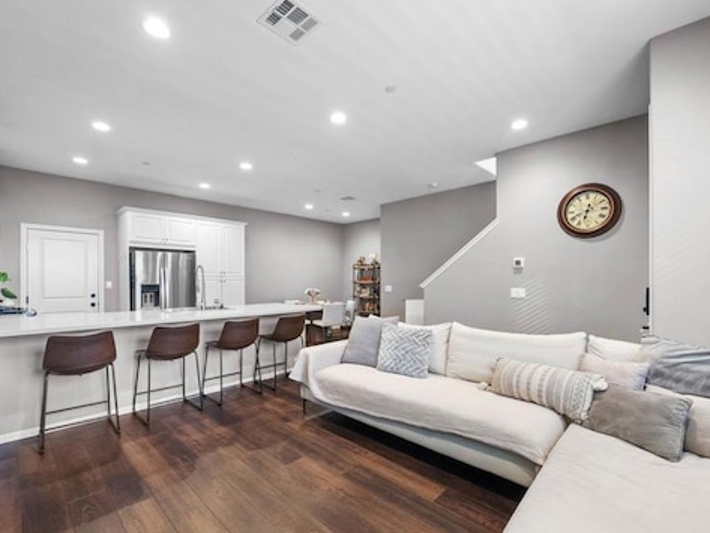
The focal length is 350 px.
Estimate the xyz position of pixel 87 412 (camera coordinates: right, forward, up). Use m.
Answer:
(-2.32, 3.02, -1.28)

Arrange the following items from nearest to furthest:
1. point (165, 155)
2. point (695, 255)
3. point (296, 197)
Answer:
1. point (695, 255)
2. point (165, 155)
3. point (296, 197)

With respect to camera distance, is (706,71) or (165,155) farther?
(165,155)

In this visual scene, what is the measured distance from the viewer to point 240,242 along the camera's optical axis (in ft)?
21.7

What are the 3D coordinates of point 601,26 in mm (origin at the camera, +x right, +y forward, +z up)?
(1535, 2184, 1479)

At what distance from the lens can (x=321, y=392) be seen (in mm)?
2896

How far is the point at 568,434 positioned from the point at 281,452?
1.87 m

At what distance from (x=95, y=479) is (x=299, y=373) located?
1503mm

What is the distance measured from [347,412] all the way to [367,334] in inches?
29.4

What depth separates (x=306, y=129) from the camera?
3624 mm

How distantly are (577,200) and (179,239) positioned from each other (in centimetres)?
563

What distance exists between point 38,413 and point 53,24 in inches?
109

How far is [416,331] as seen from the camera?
301 centimetres

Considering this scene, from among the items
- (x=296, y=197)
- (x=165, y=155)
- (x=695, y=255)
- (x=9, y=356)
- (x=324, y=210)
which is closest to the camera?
(x=695, y=255)

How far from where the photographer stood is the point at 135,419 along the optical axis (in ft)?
10.0

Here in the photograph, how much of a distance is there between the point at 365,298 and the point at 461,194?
11.0 ft

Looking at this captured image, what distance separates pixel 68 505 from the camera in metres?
1.91

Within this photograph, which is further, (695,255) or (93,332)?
(93,332)

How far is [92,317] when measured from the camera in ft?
10.7

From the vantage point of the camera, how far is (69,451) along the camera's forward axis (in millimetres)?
2506

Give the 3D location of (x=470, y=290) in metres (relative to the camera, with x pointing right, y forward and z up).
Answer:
(1.46, 4.26, -0.32)

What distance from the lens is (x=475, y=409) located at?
2054 millimetres

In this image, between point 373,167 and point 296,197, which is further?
point 296,197
